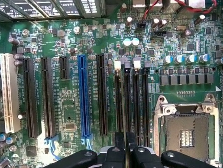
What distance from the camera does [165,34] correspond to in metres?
0.19

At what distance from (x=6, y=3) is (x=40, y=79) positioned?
81mm

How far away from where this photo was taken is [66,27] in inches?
7.74

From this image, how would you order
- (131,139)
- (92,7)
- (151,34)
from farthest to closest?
(151,34), (92,7), (131,139)

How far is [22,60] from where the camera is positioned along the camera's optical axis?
0.618ft

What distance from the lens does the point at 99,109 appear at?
189 mm

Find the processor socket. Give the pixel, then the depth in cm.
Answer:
[187, 133], 19.6 cm

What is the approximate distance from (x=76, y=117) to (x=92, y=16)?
0.12m

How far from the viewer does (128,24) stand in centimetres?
19.2

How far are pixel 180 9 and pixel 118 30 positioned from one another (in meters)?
0.07

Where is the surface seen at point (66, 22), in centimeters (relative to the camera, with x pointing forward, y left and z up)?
(19.6, 5.1, 7.0)

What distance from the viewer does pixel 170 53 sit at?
0.20 meters

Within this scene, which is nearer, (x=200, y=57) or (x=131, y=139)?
(x=131, y=139)

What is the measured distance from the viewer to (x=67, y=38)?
19.7 cm

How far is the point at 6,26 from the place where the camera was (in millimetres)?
196

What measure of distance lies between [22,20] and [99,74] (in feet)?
0.36

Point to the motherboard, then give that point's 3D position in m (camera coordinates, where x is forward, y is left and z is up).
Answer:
(70, 127), at (0.198, 0.048, -0.051)

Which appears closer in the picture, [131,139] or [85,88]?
[131,139]

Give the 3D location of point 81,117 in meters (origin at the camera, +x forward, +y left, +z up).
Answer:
(0.191, 0.034, -0.038)
